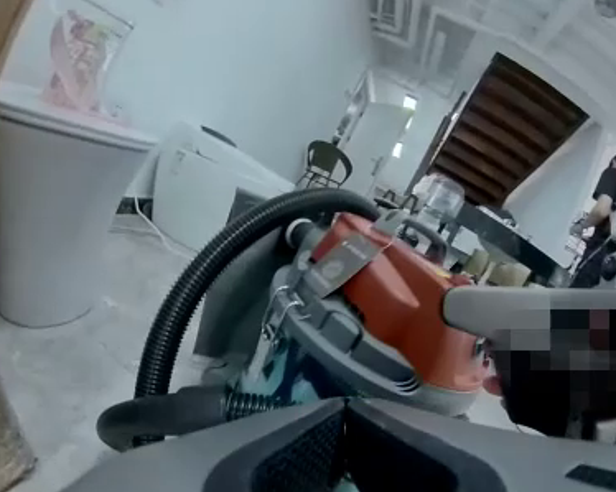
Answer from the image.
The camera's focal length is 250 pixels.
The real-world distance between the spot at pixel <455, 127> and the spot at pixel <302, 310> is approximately 3.722 m.
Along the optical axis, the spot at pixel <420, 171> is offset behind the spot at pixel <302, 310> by 3.416 m.
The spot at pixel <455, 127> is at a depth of 2.905 m.
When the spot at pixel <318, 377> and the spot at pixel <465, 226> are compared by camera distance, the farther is the spot at pixel <465, 226>.
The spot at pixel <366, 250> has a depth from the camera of 0.258 m.
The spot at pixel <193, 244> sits 1.108 m from the camera.
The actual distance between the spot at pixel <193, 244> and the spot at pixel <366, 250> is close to 1.030 m.
